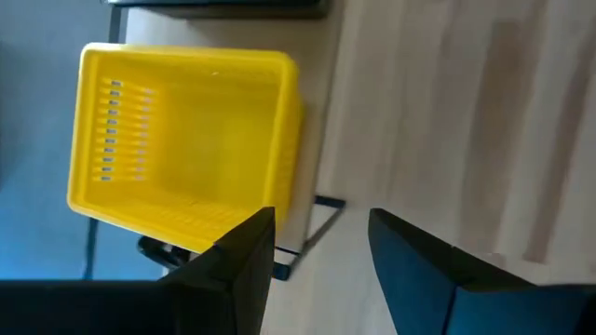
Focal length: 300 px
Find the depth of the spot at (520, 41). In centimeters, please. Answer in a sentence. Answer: That's 29.2 cm.
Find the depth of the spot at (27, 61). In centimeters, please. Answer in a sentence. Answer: That's 179.2 cm.
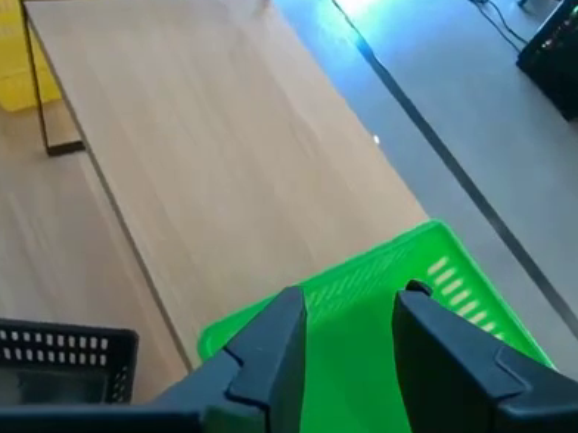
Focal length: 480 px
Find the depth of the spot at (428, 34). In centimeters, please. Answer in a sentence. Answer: That's 241.3 cm.
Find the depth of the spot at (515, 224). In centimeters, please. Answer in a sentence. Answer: That's 184.2 cm.
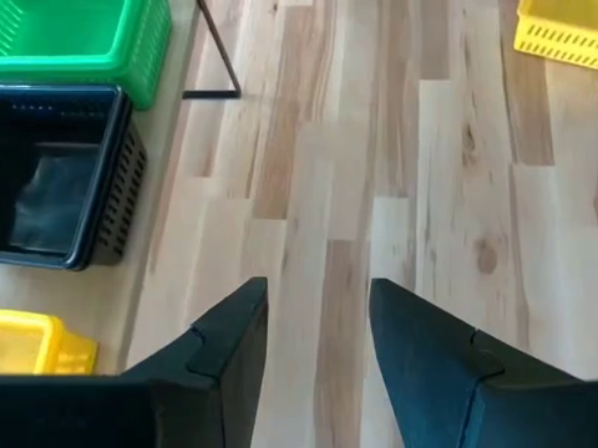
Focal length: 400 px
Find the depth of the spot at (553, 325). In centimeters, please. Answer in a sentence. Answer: That's 36.3 cm.
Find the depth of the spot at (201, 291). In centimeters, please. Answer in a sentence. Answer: That's 41.4 cm.
